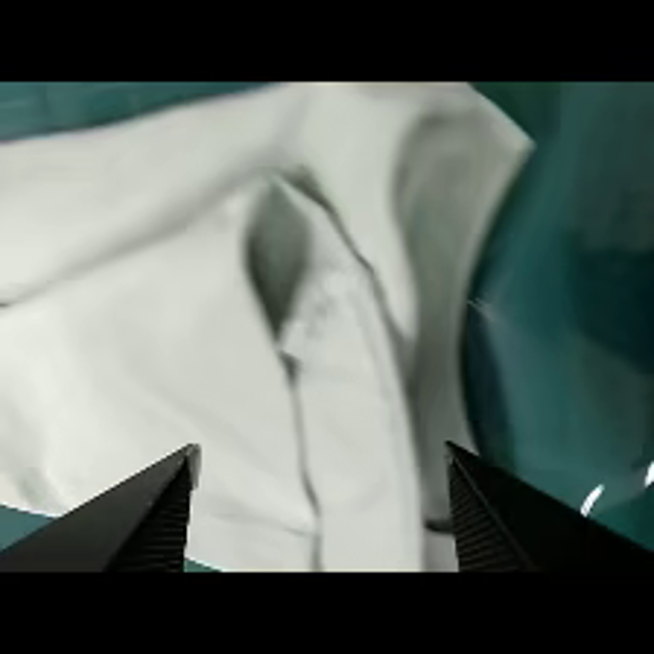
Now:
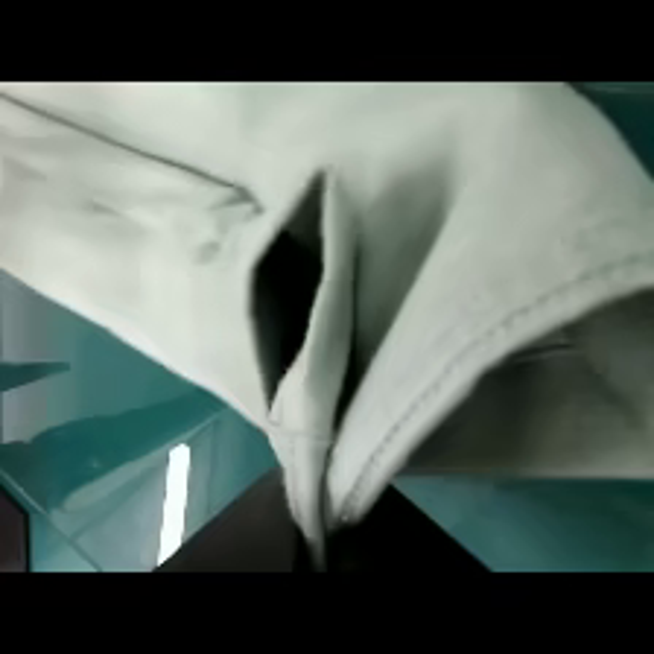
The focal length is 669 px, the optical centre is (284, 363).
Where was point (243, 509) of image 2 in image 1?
on the gripper
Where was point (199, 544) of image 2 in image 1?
on the gripper
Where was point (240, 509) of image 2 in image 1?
on the gripper
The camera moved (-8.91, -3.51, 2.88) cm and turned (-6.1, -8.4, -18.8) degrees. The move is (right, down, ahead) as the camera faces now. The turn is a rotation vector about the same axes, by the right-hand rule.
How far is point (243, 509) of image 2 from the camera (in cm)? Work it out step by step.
In image 1: it moves with the camera, so can't triangulate
Depth by eye ≈ 12.6 cm
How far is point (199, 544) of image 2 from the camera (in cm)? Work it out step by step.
In image 1: it moves with the camera, so can't triangulate
Depth by eye ≈ 11.4 cm
